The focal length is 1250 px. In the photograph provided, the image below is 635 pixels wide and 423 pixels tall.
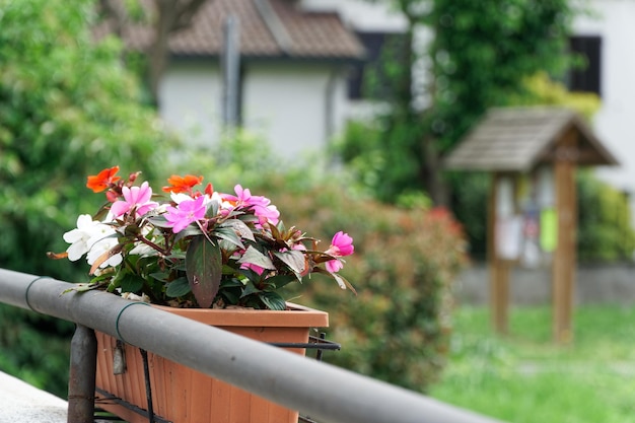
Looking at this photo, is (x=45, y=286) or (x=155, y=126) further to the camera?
(x=155, y=126)

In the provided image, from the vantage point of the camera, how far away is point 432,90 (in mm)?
19203

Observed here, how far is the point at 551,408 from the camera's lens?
9547mm

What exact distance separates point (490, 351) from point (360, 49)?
8.86 metres

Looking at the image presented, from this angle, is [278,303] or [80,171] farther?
[80,171]

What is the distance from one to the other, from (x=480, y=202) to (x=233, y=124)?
29.6 ft

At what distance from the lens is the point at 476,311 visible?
17547mm

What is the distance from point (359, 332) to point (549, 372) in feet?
10.9

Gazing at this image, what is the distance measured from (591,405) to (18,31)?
511 cm

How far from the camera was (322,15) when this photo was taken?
70.5ft

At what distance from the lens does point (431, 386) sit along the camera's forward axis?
9.98 metres

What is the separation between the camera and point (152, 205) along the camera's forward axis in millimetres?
2750

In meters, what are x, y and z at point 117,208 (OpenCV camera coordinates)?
(-0.44, -0.01, 2.73)

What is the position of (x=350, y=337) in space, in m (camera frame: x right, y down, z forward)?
(0.22, 0.84, 8.38)

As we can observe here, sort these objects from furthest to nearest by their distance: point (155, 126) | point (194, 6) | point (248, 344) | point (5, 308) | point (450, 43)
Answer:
point (450, 43)
point (194, 6)
point (155, 126)
point (5, 308)
point (248, 344)

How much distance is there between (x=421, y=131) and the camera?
62.6 ft

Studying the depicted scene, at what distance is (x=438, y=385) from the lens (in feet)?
34.4

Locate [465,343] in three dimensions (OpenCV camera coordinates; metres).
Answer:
(1.52, 1.36, 12.90)

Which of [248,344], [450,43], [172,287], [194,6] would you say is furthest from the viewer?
[450,43]

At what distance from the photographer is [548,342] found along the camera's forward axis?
47.3 feet

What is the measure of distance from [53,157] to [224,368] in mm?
5994

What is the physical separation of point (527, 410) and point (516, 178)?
5741 millimetres

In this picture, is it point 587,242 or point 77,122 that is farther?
point 587,242
